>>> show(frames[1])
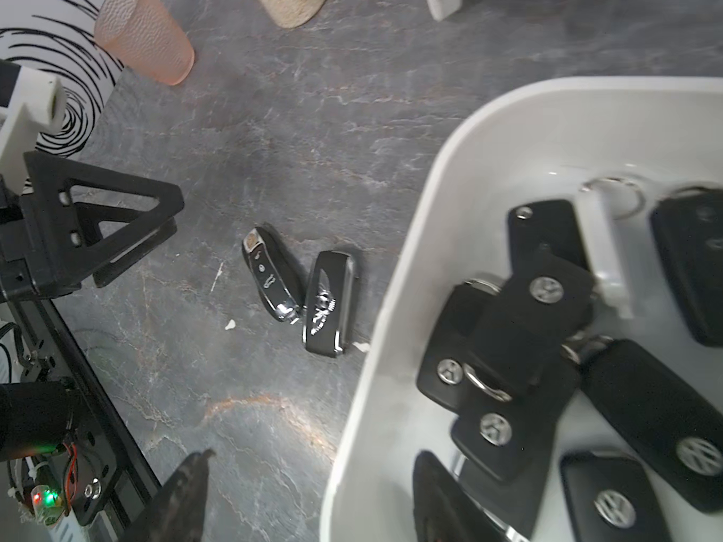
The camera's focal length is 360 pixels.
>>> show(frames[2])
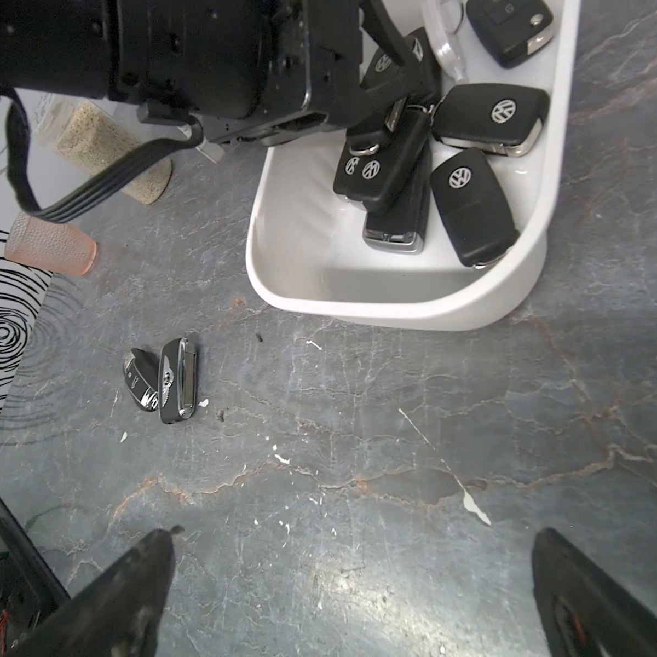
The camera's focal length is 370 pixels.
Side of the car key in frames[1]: right.
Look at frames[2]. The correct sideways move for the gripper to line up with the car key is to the right.
